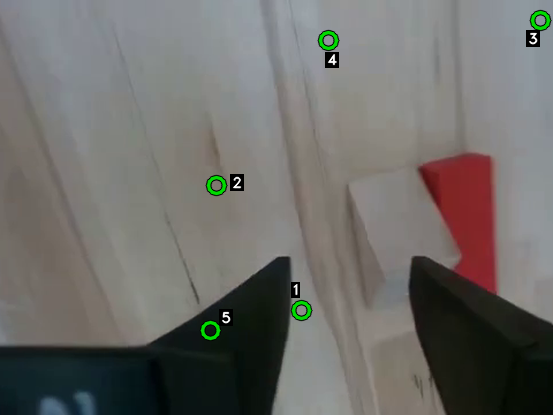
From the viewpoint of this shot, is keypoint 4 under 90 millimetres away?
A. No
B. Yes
A

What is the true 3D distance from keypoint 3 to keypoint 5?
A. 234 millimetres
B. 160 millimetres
B

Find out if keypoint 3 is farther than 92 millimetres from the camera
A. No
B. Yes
B

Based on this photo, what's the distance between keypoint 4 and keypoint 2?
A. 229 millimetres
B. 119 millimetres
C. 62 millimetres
C

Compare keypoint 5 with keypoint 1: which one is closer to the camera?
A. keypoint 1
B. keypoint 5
B

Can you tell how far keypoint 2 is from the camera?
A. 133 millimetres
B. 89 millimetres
A

